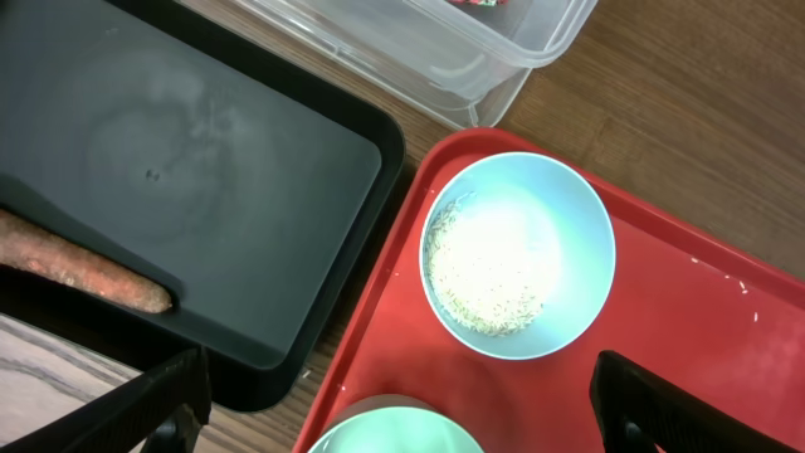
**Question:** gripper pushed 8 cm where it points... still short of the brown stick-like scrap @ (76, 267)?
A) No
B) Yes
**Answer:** B) Yes

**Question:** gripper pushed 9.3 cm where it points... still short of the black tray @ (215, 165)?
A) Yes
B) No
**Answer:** A) Yes

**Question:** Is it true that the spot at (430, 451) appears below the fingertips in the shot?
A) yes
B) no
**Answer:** A) yes

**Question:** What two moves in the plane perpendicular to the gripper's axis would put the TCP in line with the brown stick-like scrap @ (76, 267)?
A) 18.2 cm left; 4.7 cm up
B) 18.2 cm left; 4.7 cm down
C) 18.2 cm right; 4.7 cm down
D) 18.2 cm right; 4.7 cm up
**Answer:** B) 18.2 cm left; 4.7 cm down

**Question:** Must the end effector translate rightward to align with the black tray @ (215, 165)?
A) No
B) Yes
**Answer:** A) No

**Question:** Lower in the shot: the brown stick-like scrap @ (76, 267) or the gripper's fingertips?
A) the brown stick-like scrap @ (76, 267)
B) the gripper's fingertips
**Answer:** B) the gripper's fingertips

